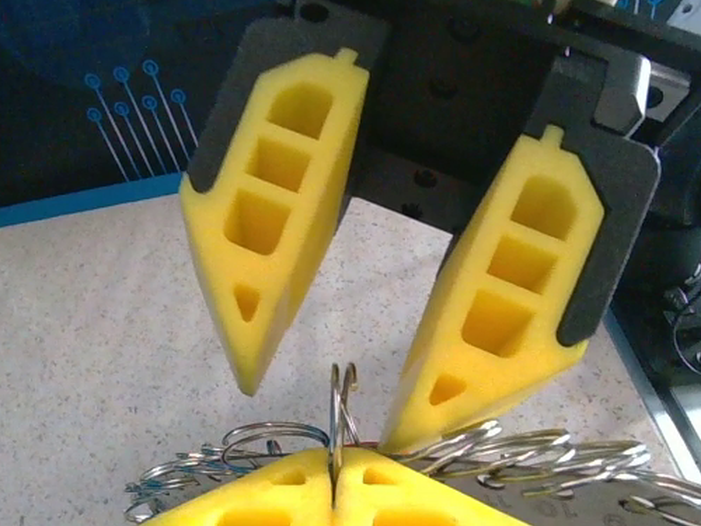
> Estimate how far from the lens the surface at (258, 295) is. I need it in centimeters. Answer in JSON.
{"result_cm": 9.8}
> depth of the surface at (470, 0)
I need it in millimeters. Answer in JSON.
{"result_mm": 113}
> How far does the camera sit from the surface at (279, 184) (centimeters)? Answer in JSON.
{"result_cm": 11.1}
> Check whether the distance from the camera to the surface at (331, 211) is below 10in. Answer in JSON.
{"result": true}
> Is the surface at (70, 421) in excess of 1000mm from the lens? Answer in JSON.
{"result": false}
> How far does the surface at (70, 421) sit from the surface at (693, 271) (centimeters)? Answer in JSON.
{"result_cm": 47.2}
